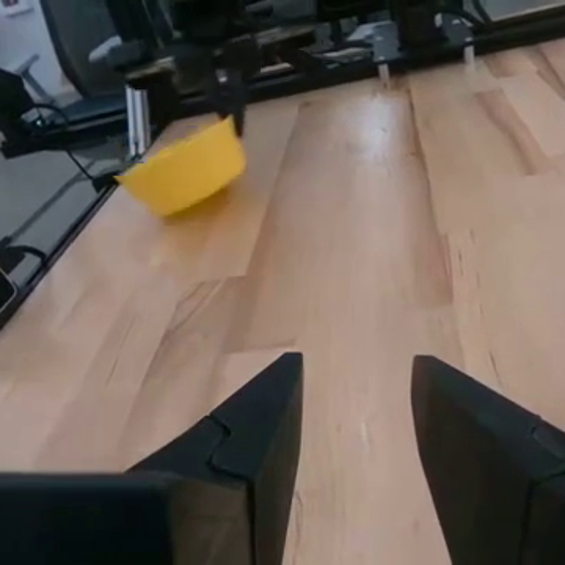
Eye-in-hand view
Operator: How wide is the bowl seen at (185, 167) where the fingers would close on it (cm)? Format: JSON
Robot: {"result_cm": 5.8}
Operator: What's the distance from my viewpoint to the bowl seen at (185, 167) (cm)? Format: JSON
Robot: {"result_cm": 45.5}
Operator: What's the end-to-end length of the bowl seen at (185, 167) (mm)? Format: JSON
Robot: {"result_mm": 110}
